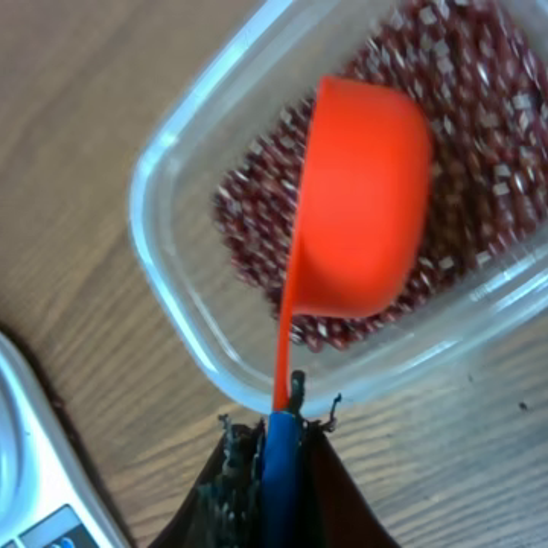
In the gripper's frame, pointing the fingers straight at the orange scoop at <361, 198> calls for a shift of 1.9 cm right and 3.4 cm up.
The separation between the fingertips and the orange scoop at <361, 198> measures 6.8 cm.
